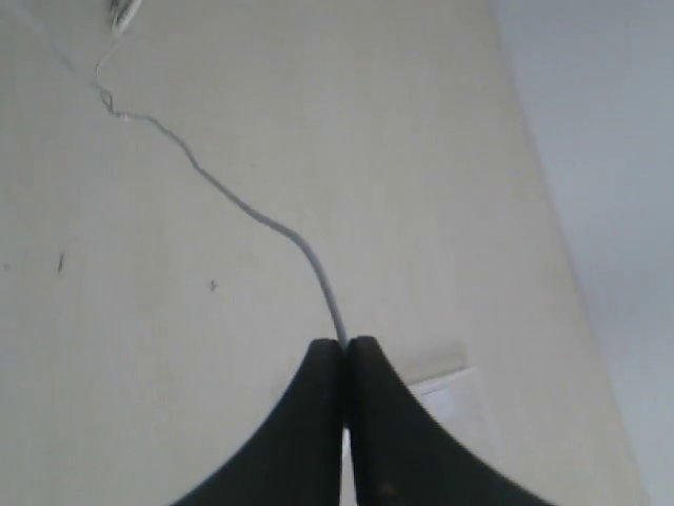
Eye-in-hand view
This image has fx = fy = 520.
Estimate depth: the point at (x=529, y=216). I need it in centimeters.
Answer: 58.0 centimeters
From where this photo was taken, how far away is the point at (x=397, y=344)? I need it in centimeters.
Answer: 47.0 centimeters
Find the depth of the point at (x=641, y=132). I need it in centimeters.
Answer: 46.2 centimeters
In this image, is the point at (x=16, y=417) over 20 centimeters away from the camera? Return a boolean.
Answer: True
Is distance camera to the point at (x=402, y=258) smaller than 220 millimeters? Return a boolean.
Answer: False
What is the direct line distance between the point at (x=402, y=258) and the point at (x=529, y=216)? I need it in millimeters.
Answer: 177 millimeters
